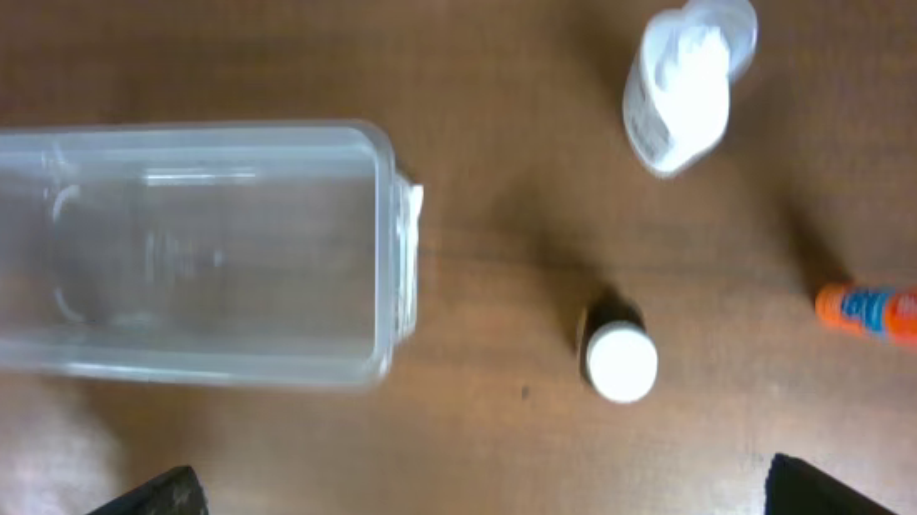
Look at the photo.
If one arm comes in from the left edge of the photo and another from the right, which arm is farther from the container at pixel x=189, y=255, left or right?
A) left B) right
B)
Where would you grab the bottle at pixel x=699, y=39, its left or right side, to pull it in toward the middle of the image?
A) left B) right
A)
